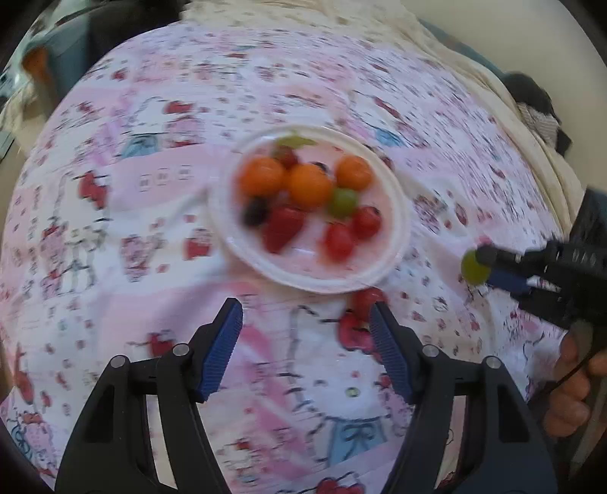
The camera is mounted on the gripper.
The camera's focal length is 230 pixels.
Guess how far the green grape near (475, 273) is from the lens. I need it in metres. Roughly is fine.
About 0.15 metres.
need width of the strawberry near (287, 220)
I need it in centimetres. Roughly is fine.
About 3 centimetres.
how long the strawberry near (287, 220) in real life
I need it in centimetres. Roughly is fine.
About 4 centimetres.
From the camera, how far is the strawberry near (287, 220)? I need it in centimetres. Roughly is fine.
About 19 centimetres.
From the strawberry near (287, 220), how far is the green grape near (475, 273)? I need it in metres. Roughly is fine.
About 0.16 metres.
